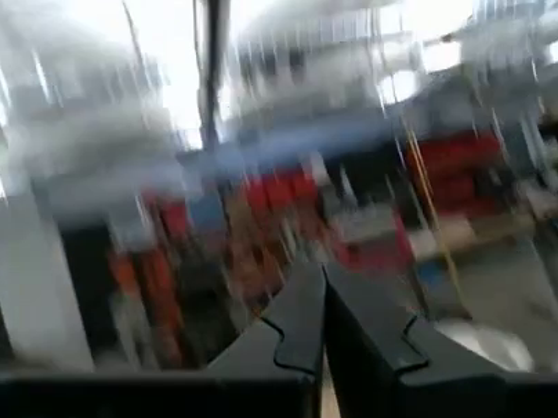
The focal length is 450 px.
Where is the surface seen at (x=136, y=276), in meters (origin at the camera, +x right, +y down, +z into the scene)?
(-0.886, 0.419, 2.755)

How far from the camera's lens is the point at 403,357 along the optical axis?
0.200 feet

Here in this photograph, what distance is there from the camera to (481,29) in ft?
14.219

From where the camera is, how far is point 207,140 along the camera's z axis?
4.419 meters

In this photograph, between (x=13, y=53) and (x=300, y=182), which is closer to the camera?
(x=300, y=182)

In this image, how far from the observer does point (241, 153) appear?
4527mm

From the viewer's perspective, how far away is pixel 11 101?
3.638 metres

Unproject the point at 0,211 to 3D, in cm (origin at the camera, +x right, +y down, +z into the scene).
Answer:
(-277.8, 2.8, 439.5)

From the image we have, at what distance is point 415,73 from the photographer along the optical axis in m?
4.553

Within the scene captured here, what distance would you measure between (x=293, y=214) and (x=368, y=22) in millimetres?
2301

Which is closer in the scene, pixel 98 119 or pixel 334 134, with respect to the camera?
pixel 98 119

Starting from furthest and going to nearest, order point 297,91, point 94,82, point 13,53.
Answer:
point 297,91, point 94,82, point 13,53

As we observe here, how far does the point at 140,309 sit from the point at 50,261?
2.166 m

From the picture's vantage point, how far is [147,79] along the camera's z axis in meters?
3.833

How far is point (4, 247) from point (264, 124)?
2.859 metres

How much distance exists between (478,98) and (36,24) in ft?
13.357

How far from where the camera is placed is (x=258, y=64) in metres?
3.992

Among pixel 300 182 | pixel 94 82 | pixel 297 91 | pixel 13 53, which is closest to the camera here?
pixel 300 182

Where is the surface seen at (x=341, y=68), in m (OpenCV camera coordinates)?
(0.599, -1.347, 4.255)

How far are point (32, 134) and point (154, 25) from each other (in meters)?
1.552

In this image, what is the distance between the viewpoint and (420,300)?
0.677 meters

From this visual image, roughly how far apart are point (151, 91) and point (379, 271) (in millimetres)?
3704

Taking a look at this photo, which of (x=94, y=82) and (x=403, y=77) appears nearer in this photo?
(x=94, y=82)
